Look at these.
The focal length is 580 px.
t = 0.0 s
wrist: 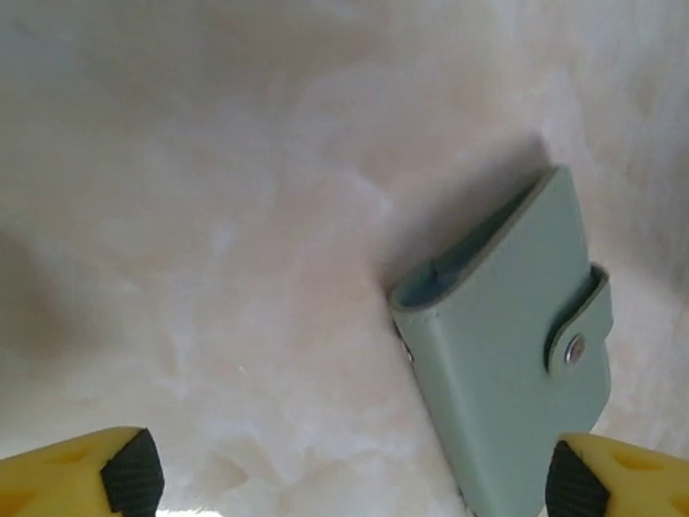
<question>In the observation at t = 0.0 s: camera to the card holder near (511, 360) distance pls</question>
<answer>0.169 m.</answer>
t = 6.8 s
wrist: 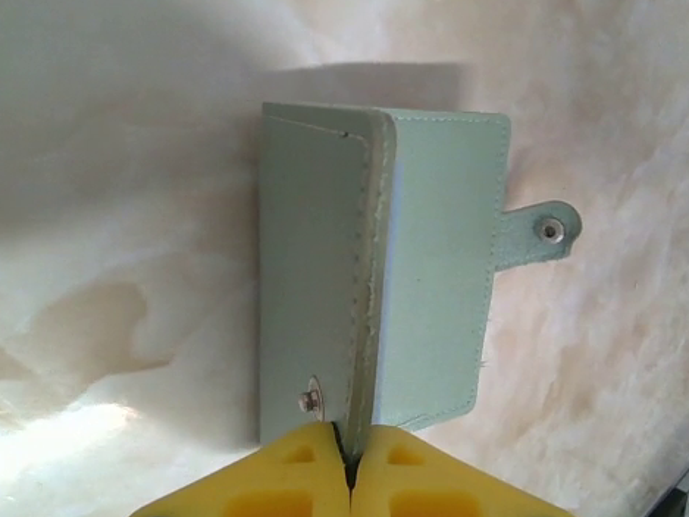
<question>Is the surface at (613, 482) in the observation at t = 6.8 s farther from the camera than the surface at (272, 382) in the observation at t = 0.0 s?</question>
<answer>Yes.</answer>
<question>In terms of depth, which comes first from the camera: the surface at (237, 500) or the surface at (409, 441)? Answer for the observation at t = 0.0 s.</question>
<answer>The surface at (237, 500).</answer>
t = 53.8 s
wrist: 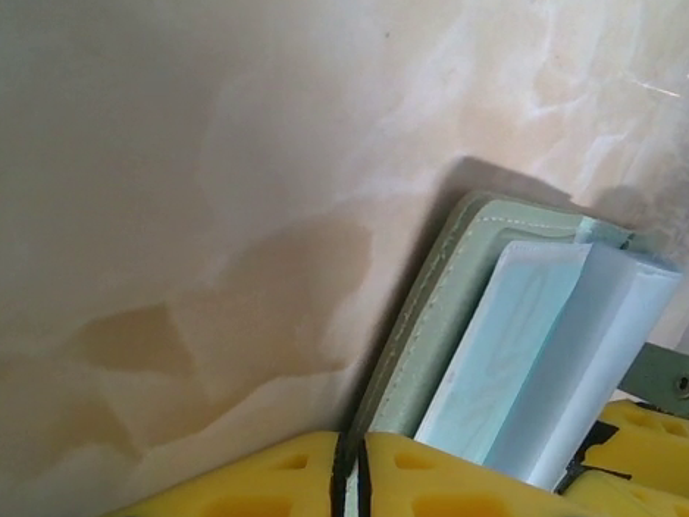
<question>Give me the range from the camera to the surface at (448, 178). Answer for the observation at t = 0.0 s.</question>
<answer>0.159 m.</answer>
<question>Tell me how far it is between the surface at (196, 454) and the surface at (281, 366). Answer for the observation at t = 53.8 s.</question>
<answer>0.015 m.</answer>
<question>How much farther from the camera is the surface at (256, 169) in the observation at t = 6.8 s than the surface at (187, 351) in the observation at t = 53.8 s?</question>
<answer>0.089 m.</answer>
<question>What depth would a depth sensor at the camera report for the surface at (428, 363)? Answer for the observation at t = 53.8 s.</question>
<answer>0.100 m.</answer>
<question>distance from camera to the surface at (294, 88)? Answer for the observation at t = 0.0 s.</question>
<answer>0.124 m.</answer>
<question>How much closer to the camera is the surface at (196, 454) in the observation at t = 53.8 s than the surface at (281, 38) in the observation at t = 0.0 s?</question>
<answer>0.047 m.</answer>
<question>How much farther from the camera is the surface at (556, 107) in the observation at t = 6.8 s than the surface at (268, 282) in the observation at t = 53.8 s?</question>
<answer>0.171 m.</answer>
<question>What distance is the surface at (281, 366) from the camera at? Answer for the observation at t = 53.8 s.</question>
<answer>0.077 m.</answer>
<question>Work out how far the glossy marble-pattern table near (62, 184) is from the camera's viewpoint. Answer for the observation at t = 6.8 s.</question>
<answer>0.121 m.</answer>
